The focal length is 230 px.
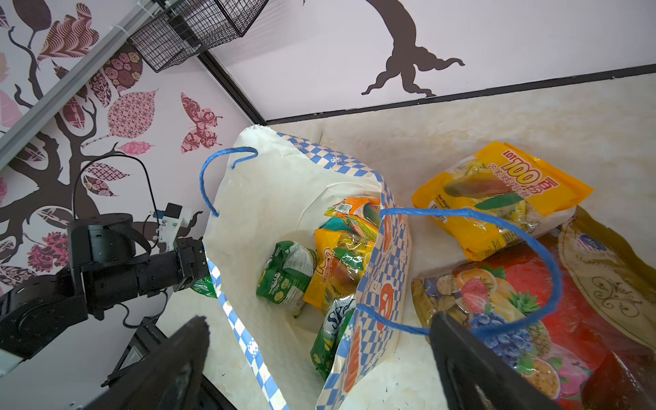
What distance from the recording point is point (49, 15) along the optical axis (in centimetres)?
49.5

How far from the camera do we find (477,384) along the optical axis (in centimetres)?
6.9

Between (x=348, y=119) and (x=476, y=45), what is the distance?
329mm

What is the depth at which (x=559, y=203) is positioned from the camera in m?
0.29

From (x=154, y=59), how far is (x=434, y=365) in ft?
2.94

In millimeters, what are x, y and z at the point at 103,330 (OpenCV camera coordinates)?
(-573, 339, 612)

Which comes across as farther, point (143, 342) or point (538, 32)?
point (143, 342)

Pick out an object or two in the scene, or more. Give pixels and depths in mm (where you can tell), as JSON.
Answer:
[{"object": "gold-red fruit packet", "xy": [532, 301], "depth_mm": 265}, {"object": "yellow packet", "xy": [497, 198], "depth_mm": 325}, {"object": "blue cord handle", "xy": [472, 213]}]

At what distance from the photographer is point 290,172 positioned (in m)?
0.43

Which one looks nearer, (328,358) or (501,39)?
(328,358)

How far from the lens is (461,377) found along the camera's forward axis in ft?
0.26

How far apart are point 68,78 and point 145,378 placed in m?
0.73

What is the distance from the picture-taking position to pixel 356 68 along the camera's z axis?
0.62 metres

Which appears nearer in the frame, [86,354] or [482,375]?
[482,375]

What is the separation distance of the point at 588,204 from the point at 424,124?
0.999ft

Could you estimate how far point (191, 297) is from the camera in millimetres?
628

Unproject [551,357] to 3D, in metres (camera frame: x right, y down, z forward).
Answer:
(0.236, 0.154, 0.233)

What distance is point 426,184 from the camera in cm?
39.1
